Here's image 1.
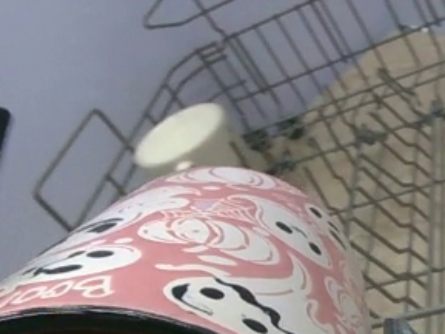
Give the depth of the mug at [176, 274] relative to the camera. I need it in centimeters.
10.5 cm.

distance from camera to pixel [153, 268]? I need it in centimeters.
10.7 cm.

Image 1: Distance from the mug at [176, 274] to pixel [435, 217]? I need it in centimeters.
52.0 cm.

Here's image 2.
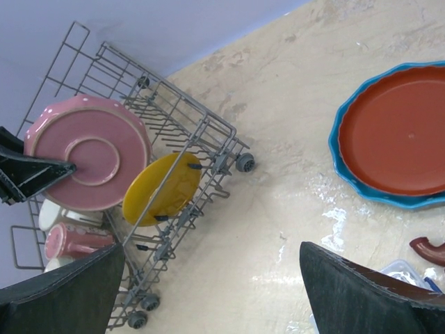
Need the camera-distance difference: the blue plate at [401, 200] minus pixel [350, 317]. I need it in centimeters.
27.5 cm.

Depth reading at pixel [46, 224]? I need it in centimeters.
67.1 cm.

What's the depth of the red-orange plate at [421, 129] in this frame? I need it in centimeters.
38.8 cm.

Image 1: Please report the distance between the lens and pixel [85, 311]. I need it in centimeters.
9.4 cm.

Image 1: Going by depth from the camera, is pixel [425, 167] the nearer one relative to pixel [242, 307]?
No.

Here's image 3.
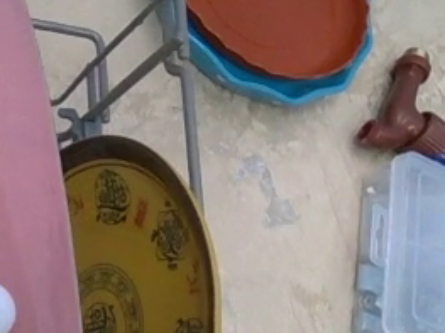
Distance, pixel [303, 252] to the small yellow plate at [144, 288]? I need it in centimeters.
26.6 cm.

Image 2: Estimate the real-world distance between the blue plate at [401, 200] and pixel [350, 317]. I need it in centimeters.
32.7 cm.

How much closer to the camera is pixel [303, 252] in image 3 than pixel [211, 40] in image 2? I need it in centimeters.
18.6 cm.

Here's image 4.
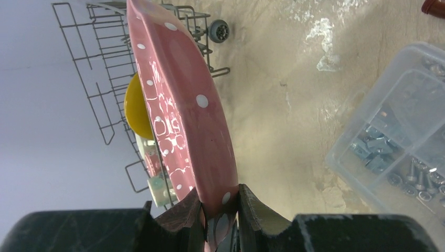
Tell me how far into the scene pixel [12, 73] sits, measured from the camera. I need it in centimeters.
76.4 cm.

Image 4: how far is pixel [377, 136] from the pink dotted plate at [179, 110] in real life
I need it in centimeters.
20.8 cm.

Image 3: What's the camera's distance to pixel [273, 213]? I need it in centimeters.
52.3 cm.

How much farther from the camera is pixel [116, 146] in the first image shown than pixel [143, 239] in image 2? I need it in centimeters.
26.7 cm.

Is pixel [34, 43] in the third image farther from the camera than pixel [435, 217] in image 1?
No.

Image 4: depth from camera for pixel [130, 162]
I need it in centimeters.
85.1 cm.

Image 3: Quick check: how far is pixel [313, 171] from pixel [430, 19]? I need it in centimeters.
21.9 cm.

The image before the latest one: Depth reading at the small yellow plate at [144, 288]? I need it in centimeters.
27.4 cm.

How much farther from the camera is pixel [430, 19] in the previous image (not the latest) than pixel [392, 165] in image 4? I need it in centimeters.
47.9 cm.

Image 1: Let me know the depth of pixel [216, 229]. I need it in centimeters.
12.7 cm.

